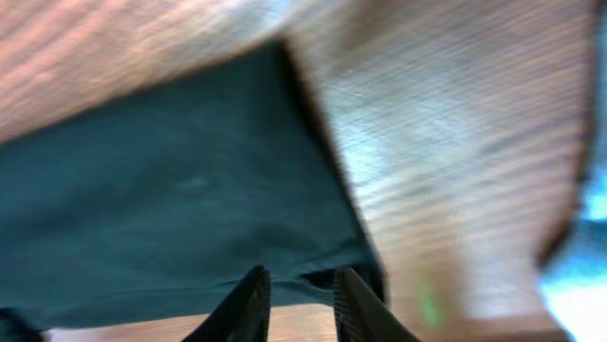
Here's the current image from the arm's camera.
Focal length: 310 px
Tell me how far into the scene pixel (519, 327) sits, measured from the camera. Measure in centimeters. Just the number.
22
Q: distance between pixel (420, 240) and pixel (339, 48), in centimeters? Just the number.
12
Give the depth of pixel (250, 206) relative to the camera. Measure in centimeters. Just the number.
15
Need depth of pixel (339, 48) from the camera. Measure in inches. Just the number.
4
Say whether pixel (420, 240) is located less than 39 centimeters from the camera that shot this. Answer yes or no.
Yes.
